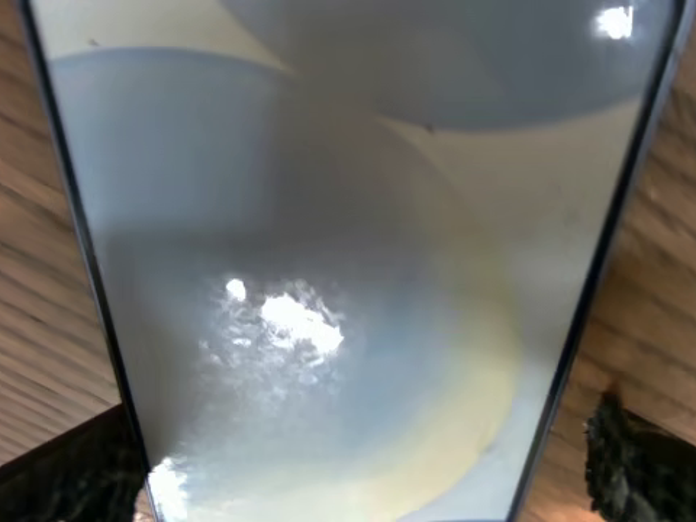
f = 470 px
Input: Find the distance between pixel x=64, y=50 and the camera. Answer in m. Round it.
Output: 0.06 meters, roughly.
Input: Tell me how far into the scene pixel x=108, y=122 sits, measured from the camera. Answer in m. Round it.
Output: About 0.07 meters.
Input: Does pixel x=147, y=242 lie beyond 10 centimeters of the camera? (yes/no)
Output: No
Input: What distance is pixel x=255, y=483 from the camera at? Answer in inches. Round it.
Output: Depth: 4 inches.
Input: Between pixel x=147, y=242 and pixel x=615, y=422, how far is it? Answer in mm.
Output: That's roughly 89 millimeters.
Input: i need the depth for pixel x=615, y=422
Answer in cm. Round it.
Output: 9 centimeters, roughly.
